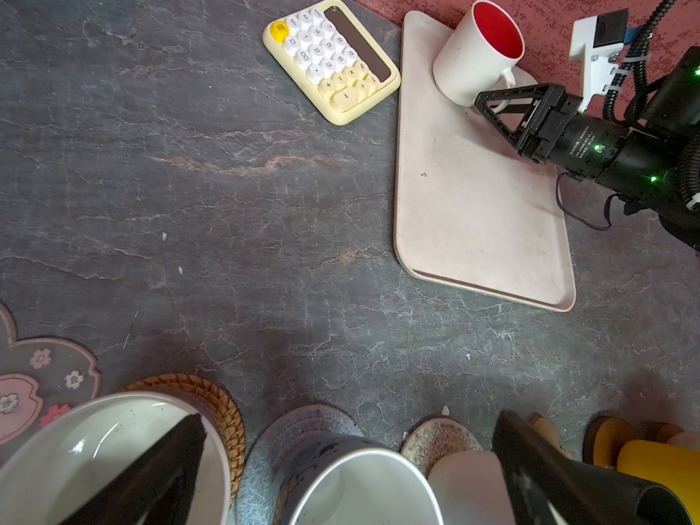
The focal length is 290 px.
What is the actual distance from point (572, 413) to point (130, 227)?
0.486m

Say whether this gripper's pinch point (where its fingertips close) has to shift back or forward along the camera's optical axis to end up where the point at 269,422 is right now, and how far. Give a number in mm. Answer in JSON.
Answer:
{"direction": "forward", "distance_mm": 136}

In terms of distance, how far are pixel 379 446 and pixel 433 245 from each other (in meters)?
0.229

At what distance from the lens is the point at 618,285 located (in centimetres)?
45.3

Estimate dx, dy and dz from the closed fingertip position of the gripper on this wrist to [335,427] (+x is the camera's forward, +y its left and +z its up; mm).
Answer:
(146, 10, -74)

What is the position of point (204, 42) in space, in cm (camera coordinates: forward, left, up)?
(30.0, 14.9, 21.0)

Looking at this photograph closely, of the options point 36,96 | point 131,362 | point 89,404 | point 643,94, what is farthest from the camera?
point 643,94

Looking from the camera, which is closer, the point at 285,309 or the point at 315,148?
the point at 285,309

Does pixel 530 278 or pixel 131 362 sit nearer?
pixel 131 362

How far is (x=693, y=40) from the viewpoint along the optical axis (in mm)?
432

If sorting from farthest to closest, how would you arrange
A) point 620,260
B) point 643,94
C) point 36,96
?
point 620,260, point 643,94, point 36,96

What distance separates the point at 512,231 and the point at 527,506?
366 millimetres

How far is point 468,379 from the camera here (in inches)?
12.09

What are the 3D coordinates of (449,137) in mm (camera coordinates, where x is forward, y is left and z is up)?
(396, -133, 157)

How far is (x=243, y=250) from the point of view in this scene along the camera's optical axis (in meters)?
0.258

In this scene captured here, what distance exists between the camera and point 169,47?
0.284 metres

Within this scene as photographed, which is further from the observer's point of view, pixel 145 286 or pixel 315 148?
pixel 315 148

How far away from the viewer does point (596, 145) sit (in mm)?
316

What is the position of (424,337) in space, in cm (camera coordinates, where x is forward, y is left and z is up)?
(30.2, -7.5, -7.1)

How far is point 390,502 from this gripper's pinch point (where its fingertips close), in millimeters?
123

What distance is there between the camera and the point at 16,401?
180 mm

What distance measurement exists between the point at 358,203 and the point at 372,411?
0.621 feet

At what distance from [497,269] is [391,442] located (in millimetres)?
226

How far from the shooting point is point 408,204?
33.8cm

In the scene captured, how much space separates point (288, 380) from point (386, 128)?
0.287m

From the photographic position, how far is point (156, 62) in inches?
10.86

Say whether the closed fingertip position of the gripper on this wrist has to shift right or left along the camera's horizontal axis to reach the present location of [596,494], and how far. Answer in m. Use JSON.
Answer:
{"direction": "right", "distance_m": 0.053}
